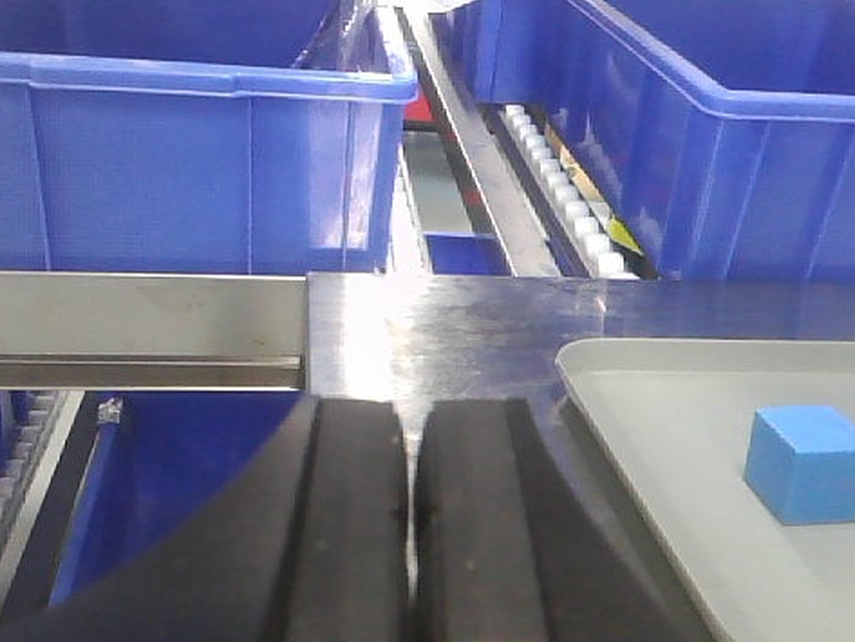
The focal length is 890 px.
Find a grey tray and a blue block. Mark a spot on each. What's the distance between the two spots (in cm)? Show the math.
Grey tray: pixel (845, 623), depth ≈ 31.6 cm
Blue block: pixel (808, 460), depth ≈ 35.6 cm
Gap in the image plane ≈ 4.8 cm
Depth gap = 35.6 − 31.6 = 4.0 cm
Total distance = √(gap in the image plane² + depth gap²) = √(4.8² + 4.0²) = 6.2 cm
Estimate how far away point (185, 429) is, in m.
1.24
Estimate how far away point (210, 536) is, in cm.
8.5
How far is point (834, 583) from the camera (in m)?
0.34
